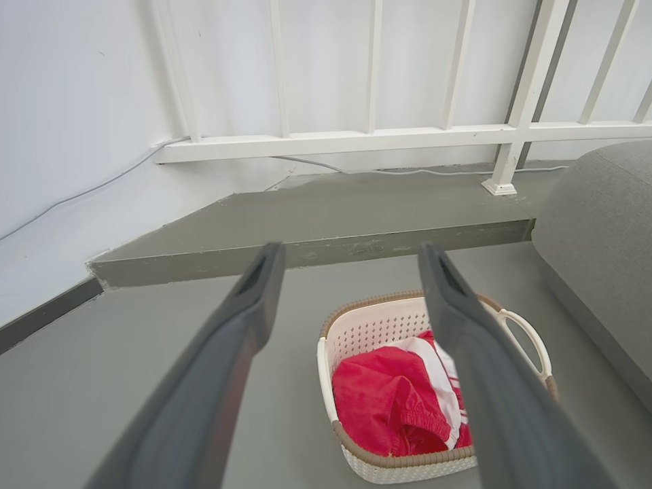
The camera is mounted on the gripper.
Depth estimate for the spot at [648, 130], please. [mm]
824 millimeters
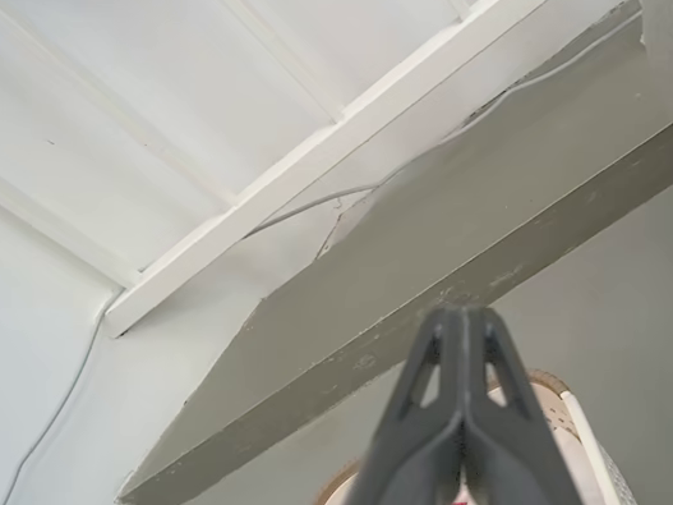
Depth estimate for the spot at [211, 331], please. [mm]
1036 millimeters
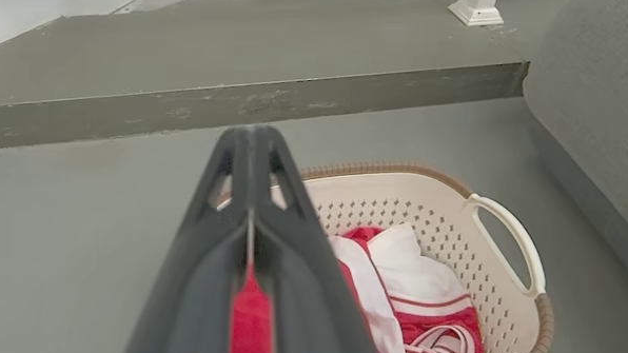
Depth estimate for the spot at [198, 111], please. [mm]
726 millimeters
